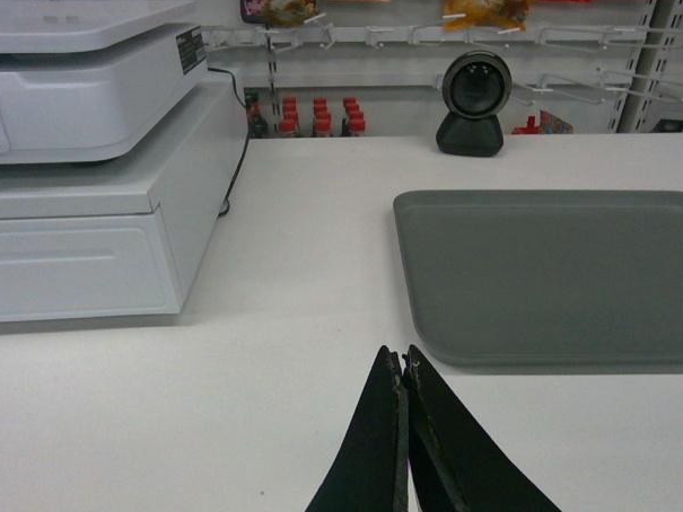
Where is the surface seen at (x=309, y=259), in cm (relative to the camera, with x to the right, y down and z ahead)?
(-2.9, 0.3, 42.0)

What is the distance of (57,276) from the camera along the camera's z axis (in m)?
0.308

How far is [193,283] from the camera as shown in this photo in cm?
38.7

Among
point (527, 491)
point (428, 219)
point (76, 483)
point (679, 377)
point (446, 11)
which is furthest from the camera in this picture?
point (446, 11)

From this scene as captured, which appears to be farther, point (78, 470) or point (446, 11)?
point (446, 11)

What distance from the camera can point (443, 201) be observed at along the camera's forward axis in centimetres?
49.7

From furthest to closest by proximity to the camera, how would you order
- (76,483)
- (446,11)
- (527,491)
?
(446,11), (76,483), (527,491)

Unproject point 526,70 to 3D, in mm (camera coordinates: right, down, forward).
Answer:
(455, -458, 1106)

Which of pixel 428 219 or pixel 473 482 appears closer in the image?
pixel 473 482

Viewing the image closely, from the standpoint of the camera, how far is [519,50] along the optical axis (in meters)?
1.082

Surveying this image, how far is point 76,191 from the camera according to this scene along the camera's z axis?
283mm

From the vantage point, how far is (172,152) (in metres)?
0.339

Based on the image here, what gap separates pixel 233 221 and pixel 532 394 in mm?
334

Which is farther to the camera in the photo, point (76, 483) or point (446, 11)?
point (446, 11)

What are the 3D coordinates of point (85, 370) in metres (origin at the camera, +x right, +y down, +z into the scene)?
(-0.170, 0.076, 0.305)

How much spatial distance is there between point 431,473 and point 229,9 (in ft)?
3.733

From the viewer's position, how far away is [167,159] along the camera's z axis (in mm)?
327

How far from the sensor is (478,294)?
0.366m

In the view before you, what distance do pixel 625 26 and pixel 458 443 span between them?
1324 mm

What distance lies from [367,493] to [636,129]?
1449 mm

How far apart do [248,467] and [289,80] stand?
1.017 metres

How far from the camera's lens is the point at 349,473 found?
2.56 inches

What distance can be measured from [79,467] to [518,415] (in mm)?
249
